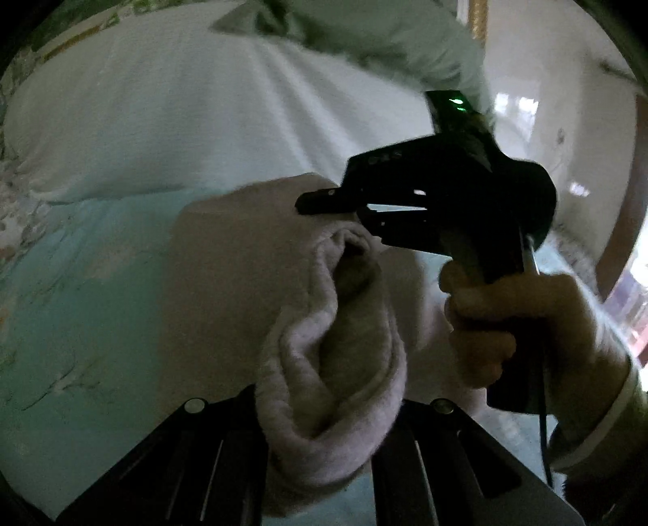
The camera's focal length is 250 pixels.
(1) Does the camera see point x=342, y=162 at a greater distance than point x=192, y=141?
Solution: Yep
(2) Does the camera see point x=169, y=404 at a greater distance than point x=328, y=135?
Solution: Nope
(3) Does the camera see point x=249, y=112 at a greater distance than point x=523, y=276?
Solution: Yep
